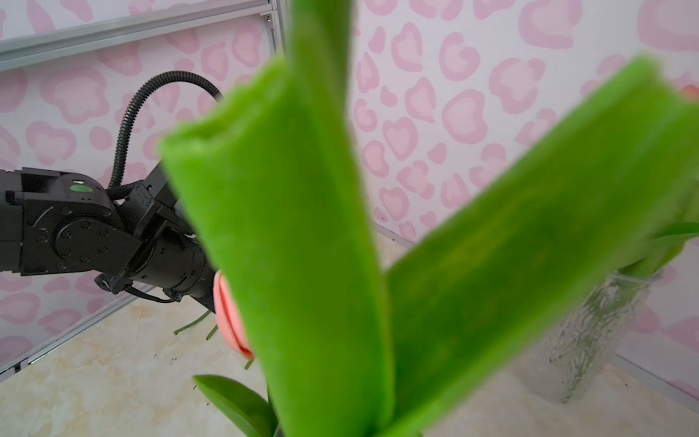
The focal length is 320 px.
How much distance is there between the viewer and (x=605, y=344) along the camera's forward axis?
1.184ft

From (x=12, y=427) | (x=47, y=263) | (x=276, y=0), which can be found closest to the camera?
(x=47, y=263)

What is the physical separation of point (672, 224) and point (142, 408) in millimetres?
588

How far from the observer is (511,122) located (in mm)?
445

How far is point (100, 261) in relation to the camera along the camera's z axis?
0.761 ft

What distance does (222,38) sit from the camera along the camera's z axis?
1.913ft

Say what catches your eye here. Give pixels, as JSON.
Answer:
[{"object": "clear glass vase", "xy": [585, 328]}]

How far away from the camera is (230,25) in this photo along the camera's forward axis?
584 millimetres

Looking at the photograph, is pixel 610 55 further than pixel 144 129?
No

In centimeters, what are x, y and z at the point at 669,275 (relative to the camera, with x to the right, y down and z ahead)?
(36.0, 6.1, 40.4)

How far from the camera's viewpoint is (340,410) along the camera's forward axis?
0.223ft

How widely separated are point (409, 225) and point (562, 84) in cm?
32.5

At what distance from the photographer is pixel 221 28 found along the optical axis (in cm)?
57.3

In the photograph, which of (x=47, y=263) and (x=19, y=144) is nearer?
(x=47, y=263)

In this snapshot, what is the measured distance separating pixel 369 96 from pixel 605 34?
0.320 m

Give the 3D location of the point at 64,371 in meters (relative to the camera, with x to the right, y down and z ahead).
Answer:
(-0.446, 0.223, 0.445)

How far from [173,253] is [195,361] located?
0.251 metres

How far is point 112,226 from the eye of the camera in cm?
23.5
